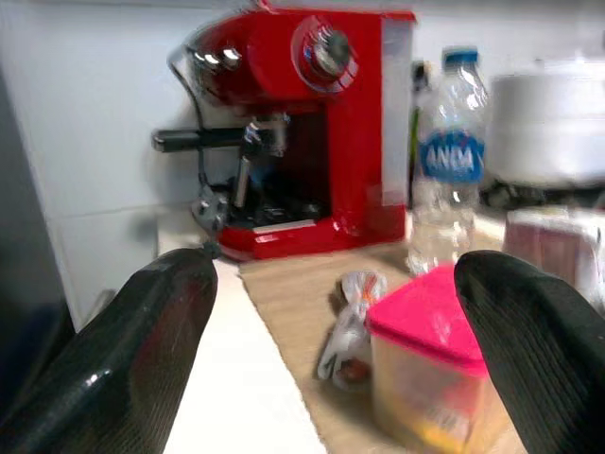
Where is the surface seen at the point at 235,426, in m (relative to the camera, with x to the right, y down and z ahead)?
(-0.039, 0.111, 0.214)

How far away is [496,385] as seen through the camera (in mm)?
84

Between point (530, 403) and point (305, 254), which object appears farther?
point (305, 254)

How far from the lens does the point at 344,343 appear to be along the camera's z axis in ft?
0.789

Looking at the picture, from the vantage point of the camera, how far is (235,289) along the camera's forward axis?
39.2 cm

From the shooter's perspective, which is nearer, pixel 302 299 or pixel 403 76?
pixel 302 299

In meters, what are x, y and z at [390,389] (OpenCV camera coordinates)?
(0.042, 0.080, 0.190)

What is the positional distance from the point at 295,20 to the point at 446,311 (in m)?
0.333

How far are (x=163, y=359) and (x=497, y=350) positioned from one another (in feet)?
0.223

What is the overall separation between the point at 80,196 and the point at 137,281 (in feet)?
1.871

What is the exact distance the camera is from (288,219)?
0.485m

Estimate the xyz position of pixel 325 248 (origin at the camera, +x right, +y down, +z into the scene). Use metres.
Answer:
(0.024, 0.025, 0.460)

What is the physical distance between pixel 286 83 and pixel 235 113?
99 mm

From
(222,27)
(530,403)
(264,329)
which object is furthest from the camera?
(222,27)

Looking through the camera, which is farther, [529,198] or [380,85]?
[529,198]

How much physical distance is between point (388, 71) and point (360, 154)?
0.336 feet

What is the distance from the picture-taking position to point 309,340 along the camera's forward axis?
0.952ft

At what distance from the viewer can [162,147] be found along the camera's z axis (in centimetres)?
45.9

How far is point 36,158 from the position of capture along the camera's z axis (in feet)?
1.732

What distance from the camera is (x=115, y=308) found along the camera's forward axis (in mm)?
66

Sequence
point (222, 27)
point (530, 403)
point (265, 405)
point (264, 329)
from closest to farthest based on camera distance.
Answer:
1. point (530, 403)
2. point (265, 405)
3. point (264, 329)
4. point (222, 27)

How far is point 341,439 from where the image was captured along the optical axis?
0.201 meters

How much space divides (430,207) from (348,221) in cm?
12.2
